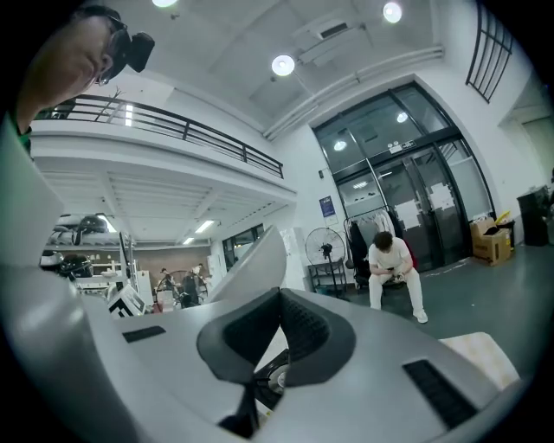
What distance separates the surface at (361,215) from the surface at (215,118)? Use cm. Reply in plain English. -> Between the surface at (361,215) and the surface at (215,118), the distance is 445.6 centimetres.
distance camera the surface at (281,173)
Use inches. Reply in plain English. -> Along the camera's viewing axis, the surface at (281,173) is 154.5 inches out.
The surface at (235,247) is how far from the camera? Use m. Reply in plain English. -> The depth of the surface at (235,247) is 5.845 metres.
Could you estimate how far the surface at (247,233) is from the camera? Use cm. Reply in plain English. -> The surface at (247,233) has a depth from the camera of 540.8 centimetres.
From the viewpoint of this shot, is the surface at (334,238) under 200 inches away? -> Yes
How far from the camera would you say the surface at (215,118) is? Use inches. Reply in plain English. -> From the viewpoint of this photo, the surface at (215,118) is 104.8 inches away.
